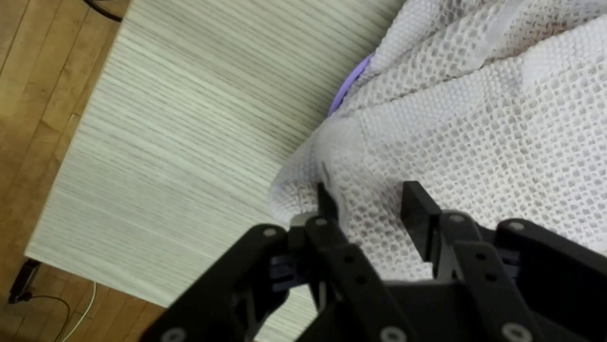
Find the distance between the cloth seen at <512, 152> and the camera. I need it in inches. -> Maybe 7.1 in.
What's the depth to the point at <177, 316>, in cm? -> The depth is 8.3 cm.
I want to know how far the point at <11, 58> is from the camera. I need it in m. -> It's 0.828 m away.
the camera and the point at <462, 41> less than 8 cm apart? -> No
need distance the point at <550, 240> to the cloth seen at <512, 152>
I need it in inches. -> My estimate is 3.2 in.
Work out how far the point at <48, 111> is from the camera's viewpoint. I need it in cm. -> I'd say 87.5 cm.
